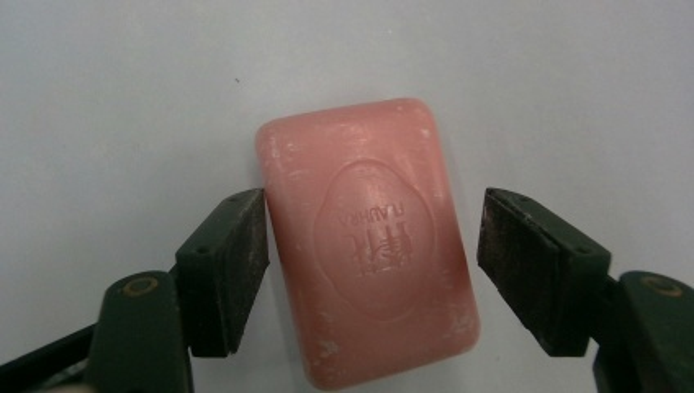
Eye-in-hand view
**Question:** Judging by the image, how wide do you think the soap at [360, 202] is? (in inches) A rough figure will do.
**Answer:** About 2 inches.

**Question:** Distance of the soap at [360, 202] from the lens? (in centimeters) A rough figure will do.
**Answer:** About 9 centimeters.

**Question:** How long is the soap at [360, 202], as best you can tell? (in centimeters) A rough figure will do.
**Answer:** About 7 centimeters.

